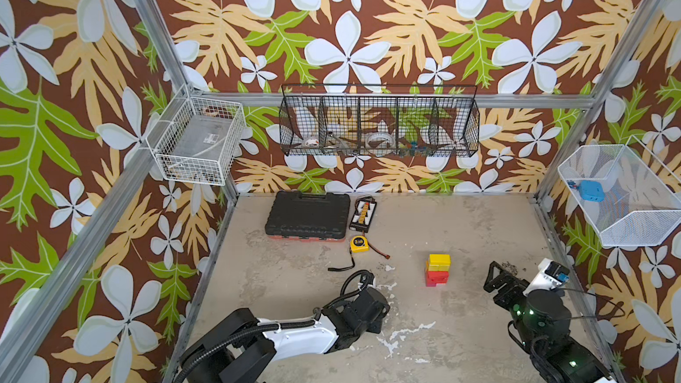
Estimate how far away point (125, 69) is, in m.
0.720
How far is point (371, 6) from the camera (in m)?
0.775
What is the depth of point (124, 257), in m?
0.710
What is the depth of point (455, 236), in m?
1.107
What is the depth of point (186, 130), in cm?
89.8
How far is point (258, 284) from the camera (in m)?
0.990
